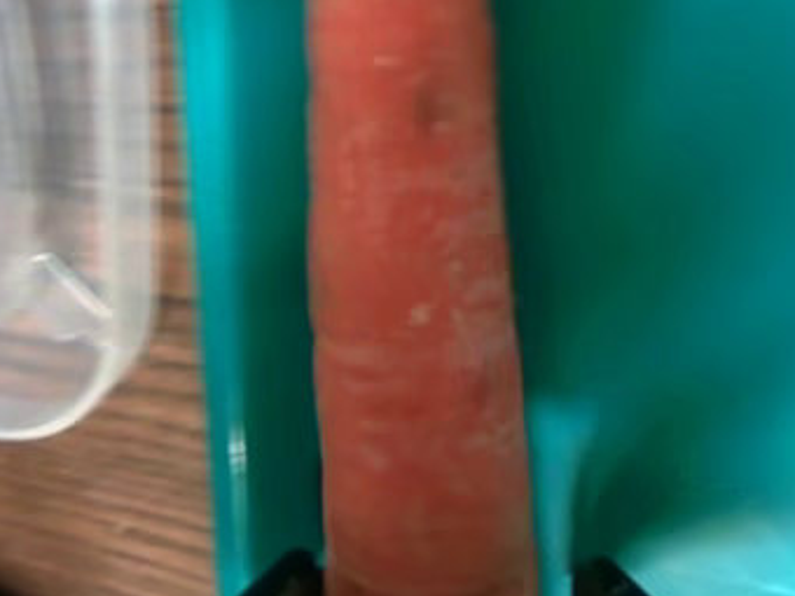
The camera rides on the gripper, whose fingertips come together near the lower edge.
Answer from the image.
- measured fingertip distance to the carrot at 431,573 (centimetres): 2.0
